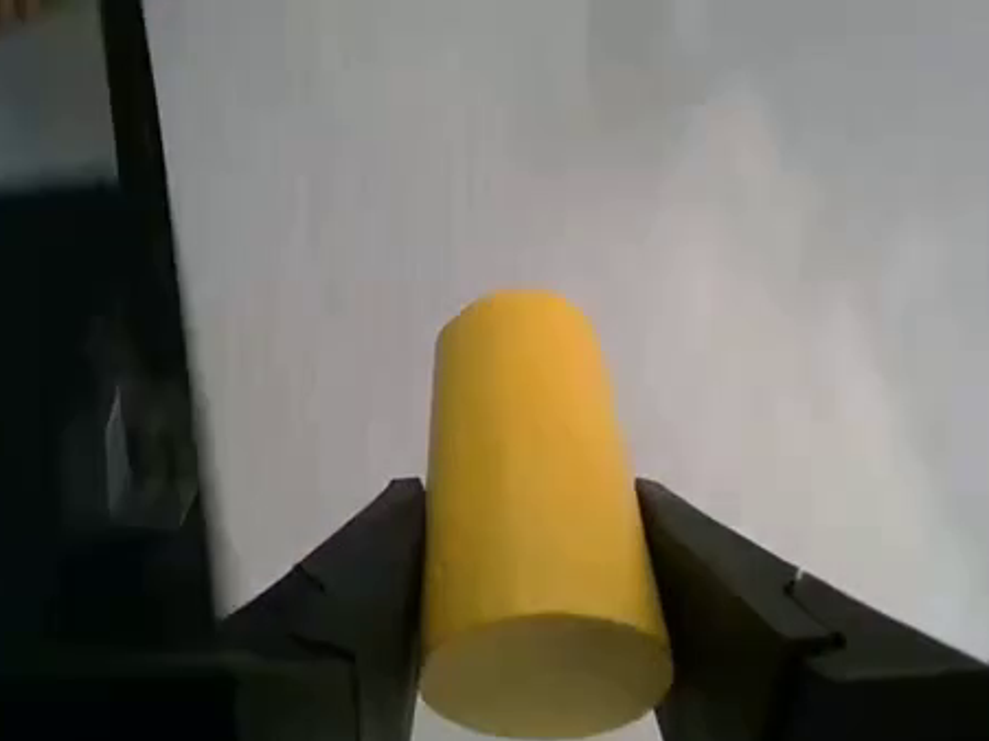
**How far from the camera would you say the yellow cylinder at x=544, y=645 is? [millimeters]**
Somewhere near 77mm.

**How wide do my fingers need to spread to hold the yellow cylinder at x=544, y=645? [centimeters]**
It measures about 2.7cm.

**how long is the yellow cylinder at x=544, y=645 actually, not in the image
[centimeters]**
That's around 6.6cm.

